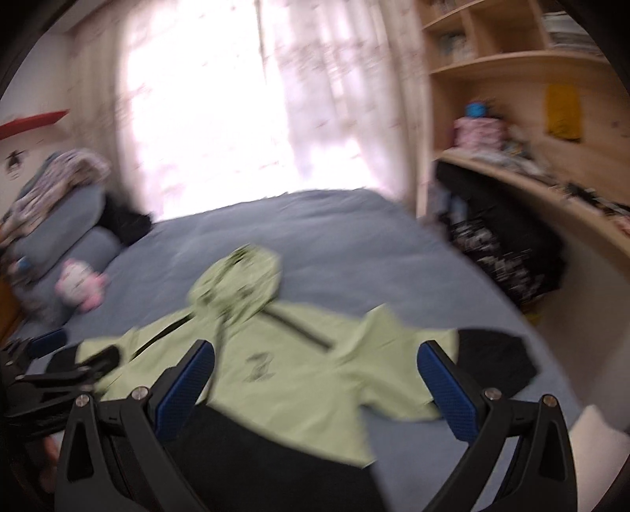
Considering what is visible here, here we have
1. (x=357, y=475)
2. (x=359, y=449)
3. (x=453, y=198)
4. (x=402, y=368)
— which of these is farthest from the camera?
(x=453, y=198)

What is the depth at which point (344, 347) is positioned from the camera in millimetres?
432

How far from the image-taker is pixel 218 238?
909 millimetres

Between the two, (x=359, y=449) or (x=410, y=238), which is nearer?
(x=359, y=449)

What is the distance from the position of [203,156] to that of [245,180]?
0.308 metres

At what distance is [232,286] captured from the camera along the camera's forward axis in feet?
1.971

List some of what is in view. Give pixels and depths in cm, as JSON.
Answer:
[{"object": "jacket", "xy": [299, 378], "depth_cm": 38.9}]

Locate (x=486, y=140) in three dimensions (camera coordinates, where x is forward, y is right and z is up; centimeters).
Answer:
(73.9, 74.4, 57.2)

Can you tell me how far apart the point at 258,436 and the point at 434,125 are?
4.667 ft

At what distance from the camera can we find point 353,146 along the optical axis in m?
1.229

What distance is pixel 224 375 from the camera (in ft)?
1.335

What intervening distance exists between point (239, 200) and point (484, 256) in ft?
4.311

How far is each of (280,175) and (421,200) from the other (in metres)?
0.846

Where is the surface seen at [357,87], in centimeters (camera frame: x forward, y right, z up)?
(101.2, 22.3, 99.4)

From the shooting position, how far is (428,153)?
1.117m

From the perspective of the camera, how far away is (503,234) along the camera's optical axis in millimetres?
709

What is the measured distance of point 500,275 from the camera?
2.233 feet

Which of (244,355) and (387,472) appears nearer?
(387,472)
